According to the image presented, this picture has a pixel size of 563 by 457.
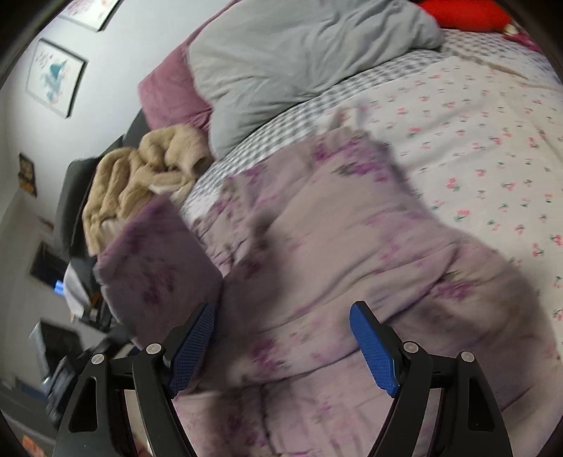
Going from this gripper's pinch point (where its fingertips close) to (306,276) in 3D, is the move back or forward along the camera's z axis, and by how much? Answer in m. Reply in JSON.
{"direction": "forward", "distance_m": 0.085}

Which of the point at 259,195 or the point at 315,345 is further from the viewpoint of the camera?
the point at 259,195

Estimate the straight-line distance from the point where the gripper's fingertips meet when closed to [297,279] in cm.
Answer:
9.4

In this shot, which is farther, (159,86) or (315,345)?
(159,86)

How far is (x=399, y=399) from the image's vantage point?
0.046 metres

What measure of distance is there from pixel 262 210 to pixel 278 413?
26.5 centimetres

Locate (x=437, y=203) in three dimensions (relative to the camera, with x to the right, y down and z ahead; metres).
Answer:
(0.164, -0.044, 0.185)

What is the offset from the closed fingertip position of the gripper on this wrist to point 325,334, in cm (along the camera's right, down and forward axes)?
(3.8, 4.5, 5.3)

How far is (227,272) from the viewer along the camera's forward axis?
0.340 meters

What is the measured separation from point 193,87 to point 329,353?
34.72 inches

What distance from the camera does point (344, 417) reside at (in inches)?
5.44

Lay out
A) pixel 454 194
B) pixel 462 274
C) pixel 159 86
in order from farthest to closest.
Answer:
1. pixel 159 86
2. pixel 454 194
3. pixel 462 274

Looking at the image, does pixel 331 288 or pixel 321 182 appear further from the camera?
pixel 321 182

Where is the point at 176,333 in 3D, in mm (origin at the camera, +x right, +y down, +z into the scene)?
(-46, 39, 81)

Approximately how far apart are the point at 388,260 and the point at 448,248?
53mm

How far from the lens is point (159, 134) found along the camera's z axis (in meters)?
0.681

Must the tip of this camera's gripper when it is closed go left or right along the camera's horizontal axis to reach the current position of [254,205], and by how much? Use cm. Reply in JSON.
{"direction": "left", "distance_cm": 4.3}

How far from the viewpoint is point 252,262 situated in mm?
283

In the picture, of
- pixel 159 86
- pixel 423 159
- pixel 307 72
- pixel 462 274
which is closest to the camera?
pixel 462 274

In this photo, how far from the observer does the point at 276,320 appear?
220 millimetres

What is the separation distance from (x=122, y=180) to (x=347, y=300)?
3.212ft

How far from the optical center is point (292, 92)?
41.6cm

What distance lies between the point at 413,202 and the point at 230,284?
251mm

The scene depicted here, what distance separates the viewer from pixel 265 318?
9.06 inches

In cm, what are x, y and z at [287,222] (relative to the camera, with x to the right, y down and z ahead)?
(0.6, -2.8, 26.5)

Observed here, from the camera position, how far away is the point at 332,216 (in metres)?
0.211

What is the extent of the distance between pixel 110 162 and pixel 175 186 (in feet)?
1.336
